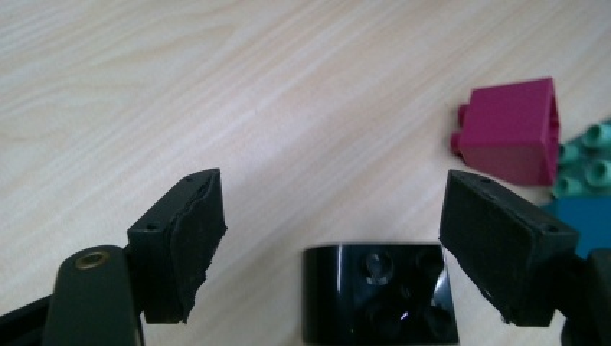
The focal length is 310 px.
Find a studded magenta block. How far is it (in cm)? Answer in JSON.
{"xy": [509, 130], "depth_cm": 11.9}
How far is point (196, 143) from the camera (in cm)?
14.0
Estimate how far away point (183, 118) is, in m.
0.144
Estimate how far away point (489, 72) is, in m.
0.160
